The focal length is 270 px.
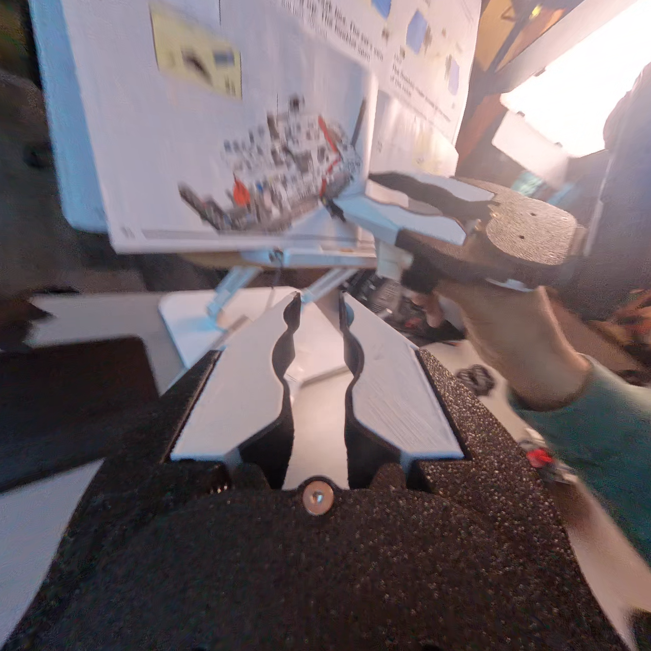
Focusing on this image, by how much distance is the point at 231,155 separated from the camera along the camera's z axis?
0.148 m

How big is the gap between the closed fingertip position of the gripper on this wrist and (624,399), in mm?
200

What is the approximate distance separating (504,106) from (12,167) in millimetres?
2194

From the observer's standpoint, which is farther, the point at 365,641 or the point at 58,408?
the point at 58,408

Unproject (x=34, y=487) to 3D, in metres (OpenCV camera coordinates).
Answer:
(-0.184, 0.102, 0.172)

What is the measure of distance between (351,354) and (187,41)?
15.5 centimetres

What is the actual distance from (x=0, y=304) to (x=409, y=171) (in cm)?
39.5

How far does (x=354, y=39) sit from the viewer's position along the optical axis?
184 mm

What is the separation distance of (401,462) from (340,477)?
0.237 meters

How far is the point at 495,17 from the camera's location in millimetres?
2872

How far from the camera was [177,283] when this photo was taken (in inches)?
51.73

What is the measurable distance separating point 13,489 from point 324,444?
0.740ft

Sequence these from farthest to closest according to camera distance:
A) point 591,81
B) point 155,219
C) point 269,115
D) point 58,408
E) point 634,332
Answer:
point 634,332
point 591,81
point 58,408
point 269,115
point 155,219

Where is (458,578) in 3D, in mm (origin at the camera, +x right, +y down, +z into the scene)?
(21, 39, 43)

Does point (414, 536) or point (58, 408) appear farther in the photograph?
point (58, 408)

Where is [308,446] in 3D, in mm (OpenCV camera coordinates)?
(-17, 123, 276)

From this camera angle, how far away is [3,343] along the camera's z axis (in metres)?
0.222

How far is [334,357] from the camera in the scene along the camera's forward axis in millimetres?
387

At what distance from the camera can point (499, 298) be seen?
7.26 inches

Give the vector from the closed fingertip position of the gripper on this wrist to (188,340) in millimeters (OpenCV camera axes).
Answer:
(-150, 31, 146)

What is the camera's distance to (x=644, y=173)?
0.382 ft

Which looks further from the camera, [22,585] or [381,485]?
[22,585]

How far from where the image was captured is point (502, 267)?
0.158m

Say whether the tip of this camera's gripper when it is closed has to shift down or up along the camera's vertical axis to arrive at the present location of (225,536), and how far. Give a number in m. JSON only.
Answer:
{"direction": "down", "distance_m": 0.051}

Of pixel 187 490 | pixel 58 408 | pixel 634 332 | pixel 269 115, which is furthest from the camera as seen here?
pixel 634 332

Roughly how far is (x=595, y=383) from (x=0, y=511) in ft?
1.223

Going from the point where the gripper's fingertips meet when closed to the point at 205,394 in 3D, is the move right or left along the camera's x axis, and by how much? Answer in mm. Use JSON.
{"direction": "left", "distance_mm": 34}
